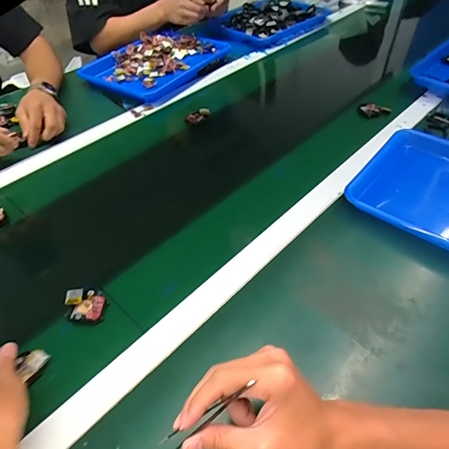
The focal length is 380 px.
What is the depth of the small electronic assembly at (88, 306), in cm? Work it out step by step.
Endpoints: (64, 304), (107, 304)
Real size: about 5.5 cm
Size in pixels = 107 - 64 = 43 px
Depth = focal length * real size / size in pixels = 380 * 5.5 / 43 = 48.6 cm
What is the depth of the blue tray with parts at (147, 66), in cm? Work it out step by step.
Endpoints: (77, 73), (230, 45)
Real size: about 39.2 cm
Size in pixels = sqrt((230 - 77)^2 + (73 - 45)^2) = 156 px
Depth = focal length * real size / size in pixels = 380 * 39.2 / 156 = 95.5 cm
